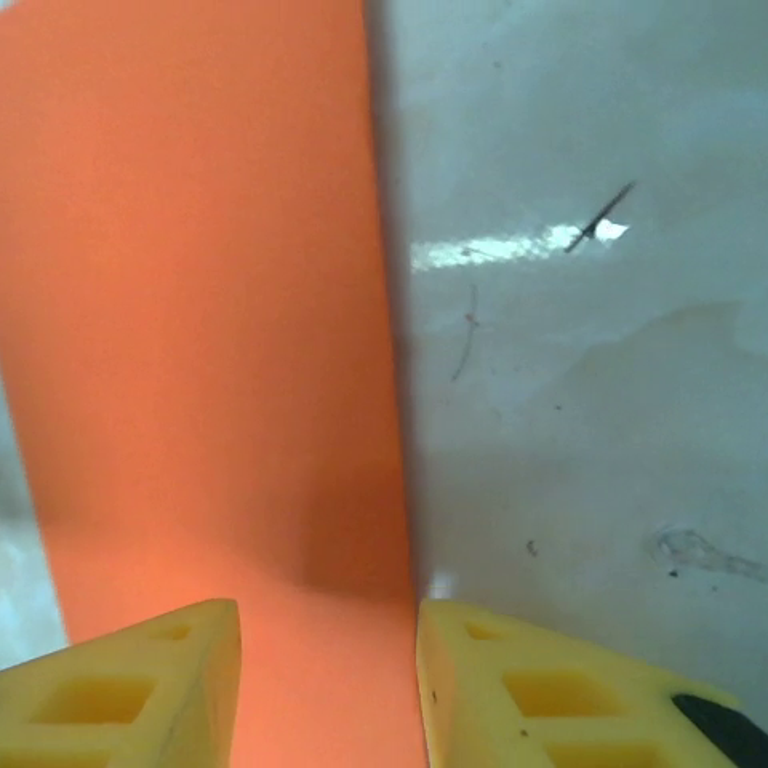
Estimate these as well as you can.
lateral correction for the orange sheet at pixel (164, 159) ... Left.
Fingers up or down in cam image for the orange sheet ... Up.
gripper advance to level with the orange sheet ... 0.04 metres.
